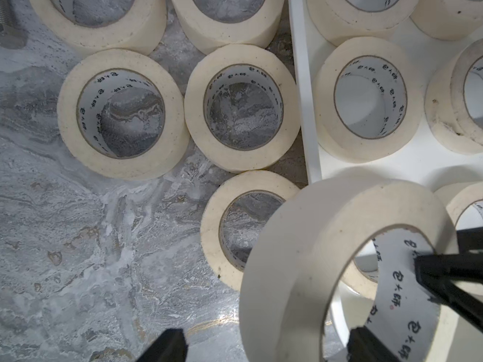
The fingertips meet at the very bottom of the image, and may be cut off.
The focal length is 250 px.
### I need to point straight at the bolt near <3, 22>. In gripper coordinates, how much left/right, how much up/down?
25.9 centimeters to the left; 12.9 centimeters up

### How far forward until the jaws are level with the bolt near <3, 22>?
22.7 centimeters

